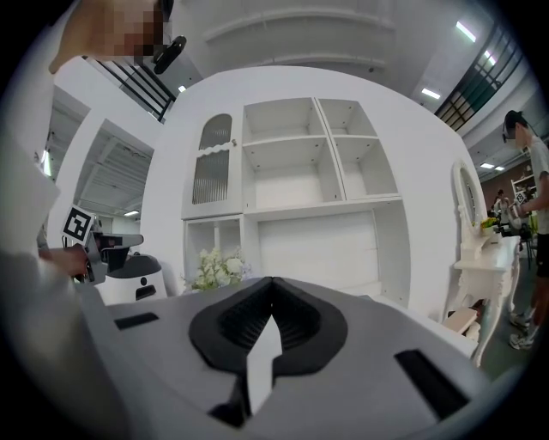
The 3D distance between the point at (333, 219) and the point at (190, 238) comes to 0.734 metres.
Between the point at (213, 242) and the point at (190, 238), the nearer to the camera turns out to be the point at (190, 238).
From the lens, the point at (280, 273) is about 0.691 metres away.
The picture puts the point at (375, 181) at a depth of 0.583 metres.
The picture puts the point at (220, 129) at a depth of 0.560 metres.
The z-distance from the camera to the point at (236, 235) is 0.753 metres.
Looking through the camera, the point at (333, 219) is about 0.699 metres away.
